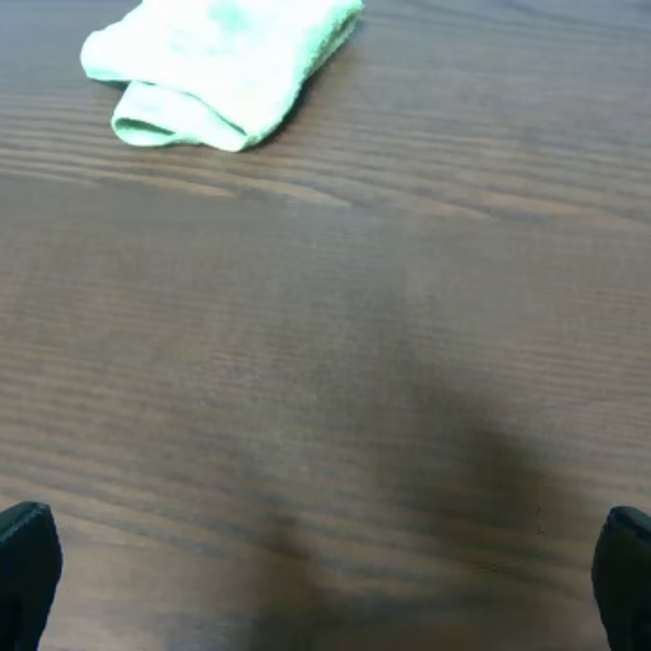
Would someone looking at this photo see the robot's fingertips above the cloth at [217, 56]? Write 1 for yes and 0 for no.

0

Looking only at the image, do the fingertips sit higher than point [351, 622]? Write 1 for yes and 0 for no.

1

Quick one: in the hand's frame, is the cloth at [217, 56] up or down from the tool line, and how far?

up: 6.3 centimeters

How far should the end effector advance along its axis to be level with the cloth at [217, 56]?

30.2 centimeters

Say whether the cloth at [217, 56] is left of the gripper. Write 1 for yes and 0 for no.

1

